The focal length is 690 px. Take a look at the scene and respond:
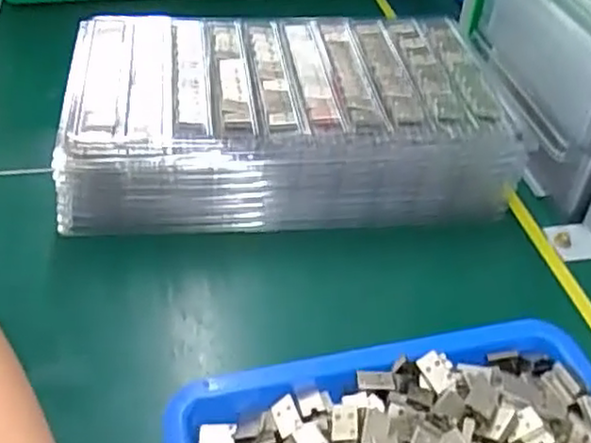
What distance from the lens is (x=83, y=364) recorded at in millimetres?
379

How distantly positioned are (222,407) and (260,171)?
14.6cm

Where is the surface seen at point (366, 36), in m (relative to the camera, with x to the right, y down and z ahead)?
(0.055, -0.145, 0.525)

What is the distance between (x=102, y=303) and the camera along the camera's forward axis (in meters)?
0.420

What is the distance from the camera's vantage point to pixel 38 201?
0.474 m

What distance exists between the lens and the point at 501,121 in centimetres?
44.9

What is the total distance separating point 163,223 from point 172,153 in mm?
56

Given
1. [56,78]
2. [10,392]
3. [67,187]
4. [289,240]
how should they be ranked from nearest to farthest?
[10,392] < [67,187] < [289,240] < [56,78]

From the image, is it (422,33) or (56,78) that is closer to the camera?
(422,33)

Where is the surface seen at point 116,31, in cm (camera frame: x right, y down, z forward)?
(-13.4, -14.2, 49.7)

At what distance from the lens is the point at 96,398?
361 mm

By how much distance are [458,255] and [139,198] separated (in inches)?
8.45

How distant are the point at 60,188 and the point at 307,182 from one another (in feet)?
0.501

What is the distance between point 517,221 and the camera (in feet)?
1.549

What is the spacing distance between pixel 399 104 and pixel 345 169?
6.2cm

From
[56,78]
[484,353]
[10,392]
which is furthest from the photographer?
[56,78]

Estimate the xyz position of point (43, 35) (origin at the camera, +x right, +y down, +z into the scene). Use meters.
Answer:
(-0.244, -0.180, 0.646)

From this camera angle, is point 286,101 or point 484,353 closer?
point 484,353

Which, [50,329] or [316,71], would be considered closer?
[50,329]

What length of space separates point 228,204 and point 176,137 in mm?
56

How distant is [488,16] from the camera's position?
0.538 metres

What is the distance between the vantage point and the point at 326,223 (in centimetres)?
46.5

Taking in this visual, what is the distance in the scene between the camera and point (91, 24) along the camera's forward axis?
0.487 meters
